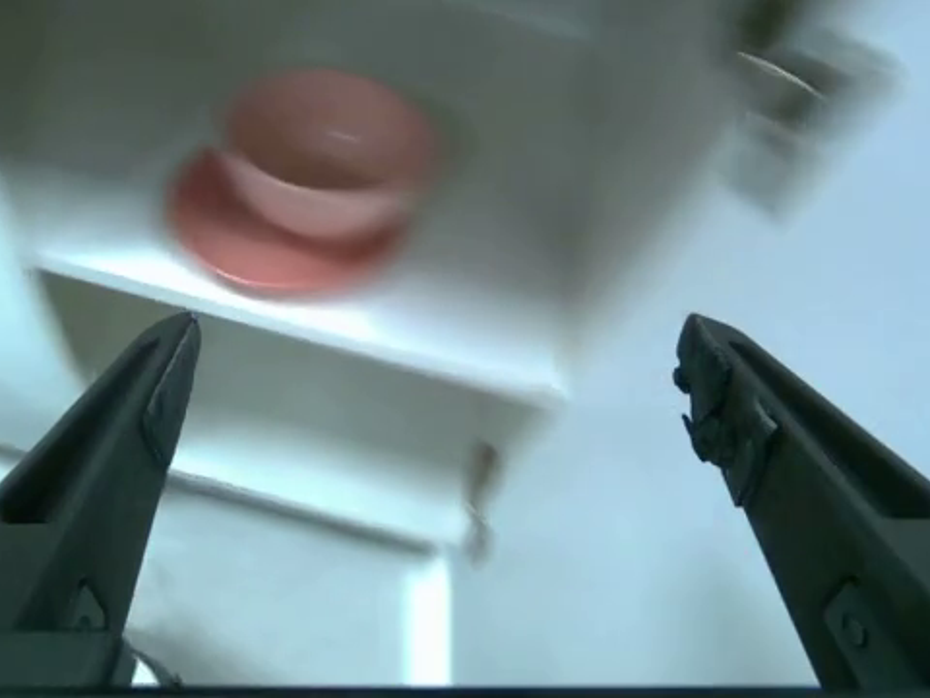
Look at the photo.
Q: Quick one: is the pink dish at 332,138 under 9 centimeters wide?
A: no
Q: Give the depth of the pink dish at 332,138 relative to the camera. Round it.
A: ~47 centimeters
